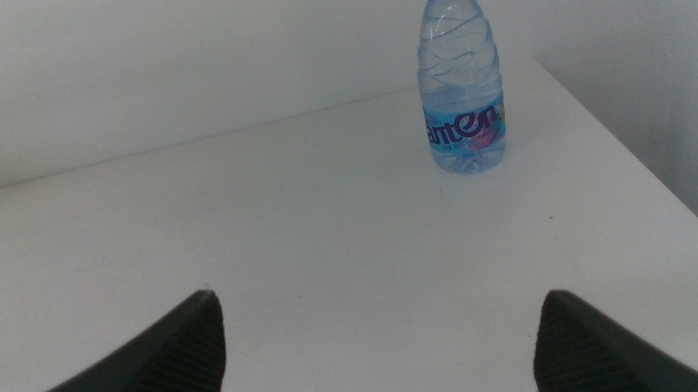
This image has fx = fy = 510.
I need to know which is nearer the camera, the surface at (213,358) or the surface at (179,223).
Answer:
The nearer one is the surface at (213,358).
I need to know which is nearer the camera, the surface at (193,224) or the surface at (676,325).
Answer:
The nearer one is the surface at (676,325).
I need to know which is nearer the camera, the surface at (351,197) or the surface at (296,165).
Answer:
The nearer one is the surface at (351,197).
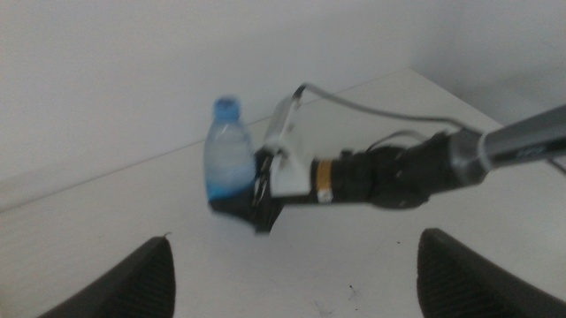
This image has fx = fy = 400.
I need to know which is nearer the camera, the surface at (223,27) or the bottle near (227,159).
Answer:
The nearer one is the bottle near (227,159).
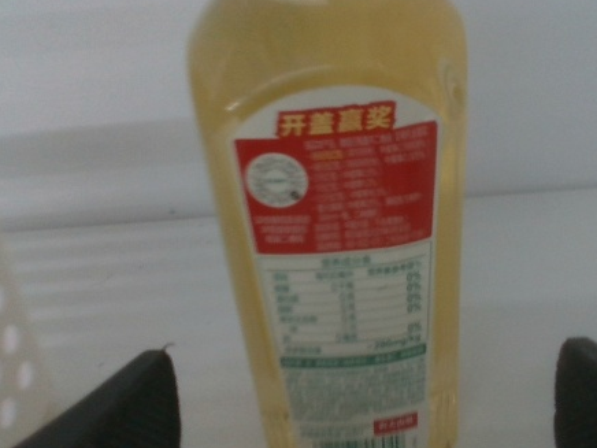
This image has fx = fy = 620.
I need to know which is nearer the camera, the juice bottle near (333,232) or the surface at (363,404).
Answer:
The nearer one is the juice bottle near (333,232).
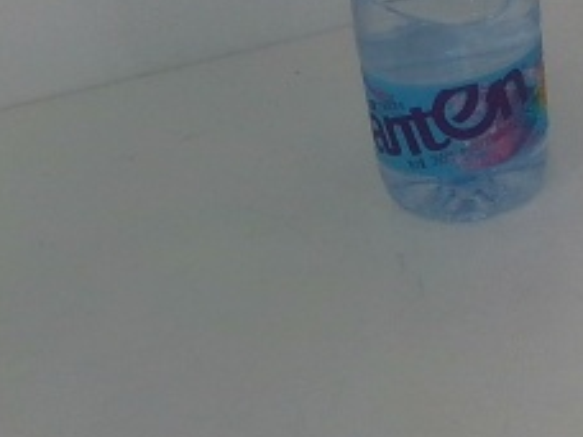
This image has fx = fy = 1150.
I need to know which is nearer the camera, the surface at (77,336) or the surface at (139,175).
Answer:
The nearer one is the surface at (77,336).
